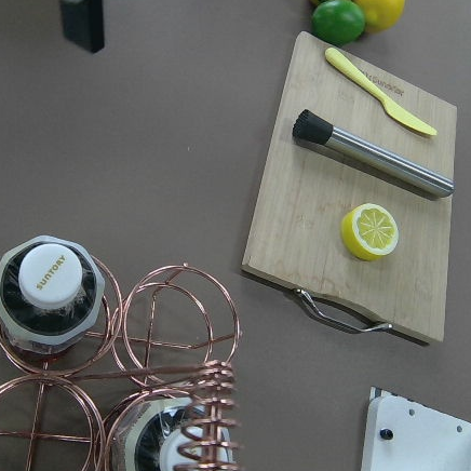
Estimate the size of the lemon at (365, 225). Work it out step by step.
Real size ≈ 5.7 cm
Edges: (357, 208), (381, 256)
Apparent size = √((381 − 357)² + (256 − 208)²) = 54 px
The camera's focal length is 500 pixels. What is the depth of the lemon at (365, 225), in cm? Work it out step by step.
Depth = focal length × real size / apparent size = 500 × 5.7 / 54 = 52.8 cm
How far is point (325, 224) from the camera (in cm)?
54.9
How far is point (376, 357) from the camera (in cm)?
53.1
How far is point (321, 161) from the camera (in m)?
0.574
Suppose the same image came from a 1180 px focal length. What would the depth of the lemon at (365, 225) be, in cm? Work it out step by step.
Depth = focal length × real size / apparent size = 1180 × 5.7 / 54 = 124.6 cm
